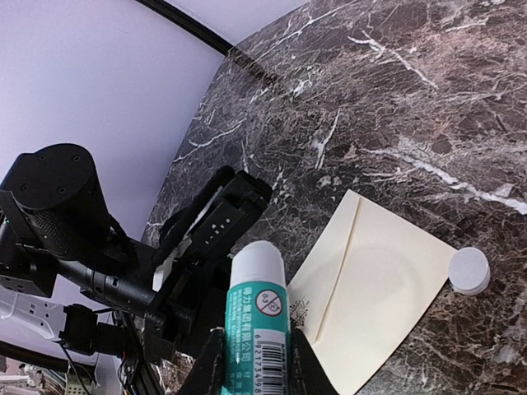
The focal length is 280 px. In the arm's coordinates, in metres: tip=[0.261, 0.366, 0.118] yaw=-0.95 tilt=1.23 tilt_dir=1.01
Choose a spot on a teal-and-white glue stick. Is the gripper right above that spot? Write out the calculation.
Teal-and-white glue stick: pixel (257, 316)
Spot straight below the gripper: (380, 344)
Gap right in the picture ≈ 0.012 m (measured in the arm's xy plane; from this camera angle, the point appears left of the landing spot)
Gap up in the picture ≈ 0.006 m
Picture right, in the arm's axes = (cos(yaw), sin(yaw)) = (cos(-0.95), sin(-0.95)) = (0.582, -0.813)
Picture up, in the arm's axes = (-sin(yaw), cos(yaw)) = (0.813, 0.582)
Move = gap right × picture right + gap up × picture up = 0.012 × (0.582, -0.813) + 0.006 × (0.813, 0.582) = (0.012, -0.006) m
New position = tip + move = (0.261, 0.366) + (0.012, -0.006) = (0.273, 0.360) m
Length of the move = √(0.012² + (-0.006)²) = 0.013 m
Lined up (within 0.02 m)? 0.013 < 0.02, so yes
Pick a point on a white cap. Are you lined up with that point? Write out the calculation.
White cap: pixel (469, 271)
Spot straight below the gripper: (380, 344)
Gap right in the picture ≈ 0.069 m
Gap up in the picture ≈ 0.023 m
Picture right, in the arm's axes = (cos(yaw), sin(yaw)) = (cos(-0.95), sin(-0.95)) = (0.582, -0.813)
Picture up, in the arm's axes = (-sin(yaw), cos(yaw)) = (0.813, 0.582)
Move = gap right × picture right + gap up × picture up = 0.069 × (0.582, -0.813) + 0.023 × (0.813, 0.582) = (0.059, -0.043) m
New position = tip + move = (0.261, 0.366) + (0.059, -0.043) = (0.320, 0.323) m
Length of the move = √(0.059² + (-0.043)²) = 0.073 m
Lined up (within 0.02 m)? 0.073 ≥ 0.02, so no
